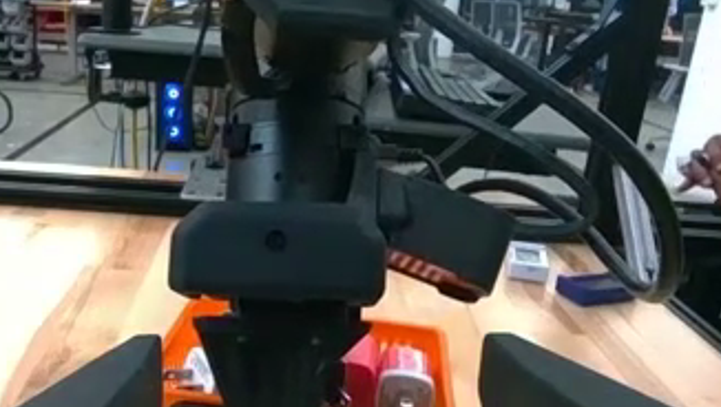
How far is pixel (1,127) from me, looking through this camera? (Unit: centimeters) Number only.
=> 374.4
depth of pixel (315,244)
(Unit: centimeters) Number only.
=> 20.0
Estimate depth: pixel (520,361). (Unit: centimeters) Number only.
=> 9.6
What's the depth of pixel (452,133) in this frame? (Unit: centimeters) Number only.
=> 105.3
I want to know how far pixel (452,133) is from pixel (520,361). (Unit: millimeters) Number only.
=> 970
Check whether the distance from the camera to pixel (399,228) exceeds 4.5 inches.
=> yes
